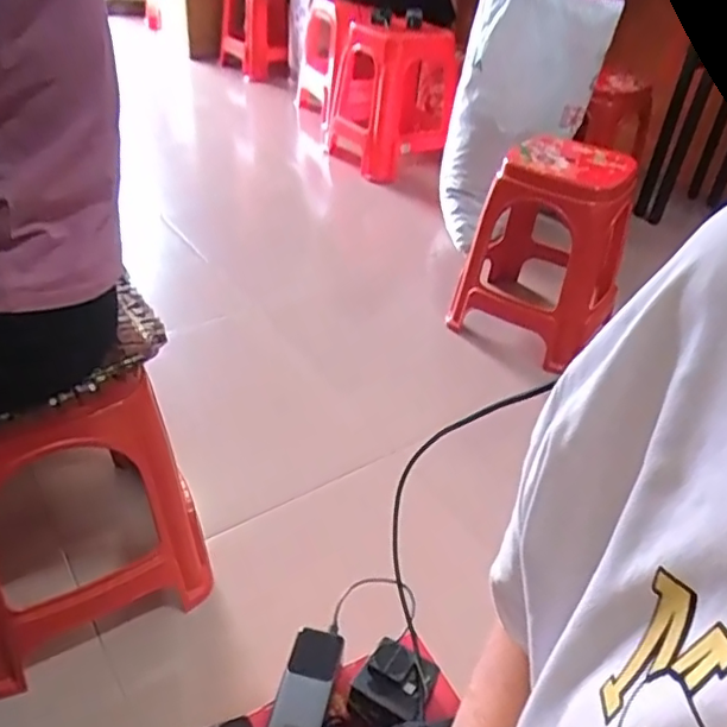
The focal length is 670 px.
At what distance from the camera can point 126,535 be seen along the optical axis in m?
1.21

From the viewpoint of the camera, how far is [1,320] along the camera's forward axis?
615mm

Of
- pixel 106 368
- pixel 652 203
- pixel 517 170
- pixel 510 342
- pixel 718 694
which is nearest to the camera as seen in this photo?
pixel 718 694

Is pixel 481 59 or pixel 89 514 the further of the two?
pixel 481 59

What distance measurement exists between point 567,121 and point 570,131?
0.190 ft

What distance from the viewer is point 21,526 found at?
1.05 meters

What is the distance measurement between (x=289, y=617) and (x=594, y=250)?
99.2cm

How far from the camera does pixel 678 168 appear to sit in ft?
7.60

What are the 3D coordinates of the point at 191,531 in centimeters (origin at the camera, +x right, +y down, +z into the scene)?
(-26.1, 25.6, 101.7)

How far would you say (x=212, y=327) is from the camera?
169.8 cm

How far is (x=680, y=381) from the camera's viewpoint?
0.24 metres

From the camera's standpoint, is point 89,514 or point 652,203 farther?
point 652,203

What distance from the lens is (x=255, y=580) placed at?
1069 millimetres

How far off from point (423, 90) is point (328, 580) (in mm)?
2147

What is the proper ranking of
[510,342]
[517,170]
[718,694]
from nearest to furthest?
[718,694]
[517,170]
[510,342]

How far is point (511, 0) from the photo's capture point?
1.87 metres

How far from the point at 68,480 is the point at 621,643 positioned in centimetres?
103.0

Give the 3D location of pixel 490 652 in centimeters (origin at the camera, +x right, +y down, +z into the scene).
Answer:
(7.9, 18.1, 41.9)

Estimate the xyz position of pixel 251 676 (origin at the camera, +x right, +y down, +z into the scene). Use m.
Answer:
(-0.173, 0.483, 1.031)

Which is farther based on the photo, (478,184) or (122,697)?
(478,184)

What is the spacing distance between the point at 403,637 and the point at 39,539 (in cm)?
66.0

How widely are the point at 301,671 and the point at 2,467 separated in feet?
1.30

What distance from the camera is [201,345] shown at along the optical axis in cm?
165.6
